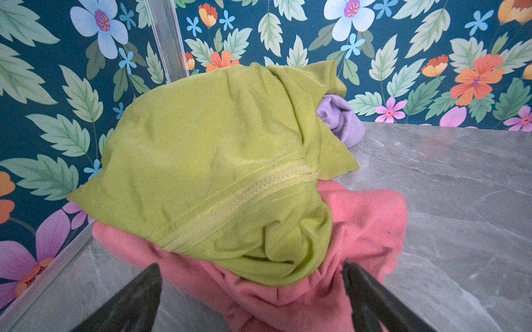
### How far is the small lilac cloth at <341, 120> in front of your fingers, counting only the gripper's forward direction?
20.8 centimetres in the pointing direction.

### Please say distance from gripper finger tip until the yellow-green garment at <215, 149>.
It's 10.5 centimetres.

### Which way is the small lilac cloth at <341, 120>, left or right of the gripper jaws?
Going by the photo, right.

